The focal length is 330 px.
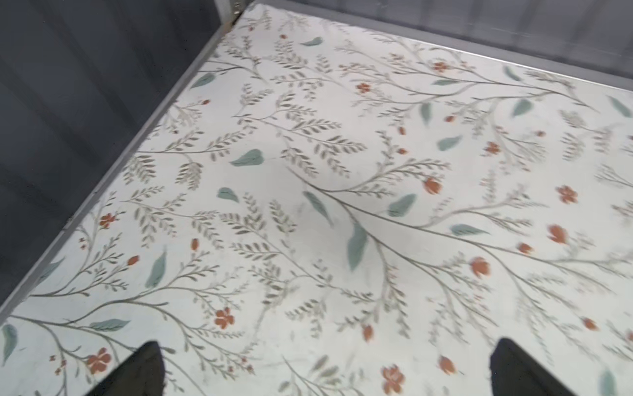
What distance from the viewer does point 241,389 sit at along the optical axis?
24.0cm

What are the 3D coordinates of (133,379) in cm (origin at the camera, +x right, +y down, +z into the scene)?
(-4.4, 4.0, 8.5)

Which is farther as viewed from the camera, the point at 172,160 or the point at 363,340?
the point at 172,160

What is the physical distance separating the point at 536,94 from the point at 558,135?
0.050 meters

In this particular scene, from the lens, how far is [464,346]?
0.795 feet

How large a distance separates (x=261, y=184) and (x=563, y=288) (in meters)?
0.258

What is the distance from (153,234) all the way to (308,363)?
0.163m

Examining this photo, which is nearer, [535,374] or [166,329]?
[535,374]

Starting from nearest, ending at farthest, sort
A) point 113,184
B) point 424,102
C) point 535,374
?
point 535,374 < point 113,184 < point 424,102

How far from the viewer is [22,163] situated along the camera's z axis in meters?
0.292

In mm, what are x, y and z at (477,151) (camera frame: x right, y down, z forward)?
(155, -42, 311)

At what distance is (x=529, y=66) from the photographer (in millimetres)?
357

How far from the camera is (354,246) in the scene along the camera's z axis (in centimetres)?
27.8

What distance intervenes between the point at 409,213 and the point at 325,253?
0.081 m

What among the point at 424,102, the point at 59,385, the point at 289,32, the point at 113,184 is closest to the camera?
the point at 59,385

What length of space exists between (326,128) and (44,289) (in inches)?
10.63

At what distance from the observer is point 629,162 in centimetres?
29.7

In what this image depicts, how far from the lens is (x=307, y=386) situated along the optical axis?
0.238 metres

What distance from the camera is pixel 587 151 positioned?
304 millimetres

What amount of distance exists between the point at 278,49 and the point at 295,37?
29 millimetres

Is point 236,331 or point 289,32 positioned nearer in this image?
point 236,331

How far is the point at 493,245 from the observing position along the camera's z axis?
27.2cm

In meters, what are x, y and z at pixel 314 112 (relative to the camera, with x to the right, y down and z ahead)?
(-0.002, -0.084, 0.342)
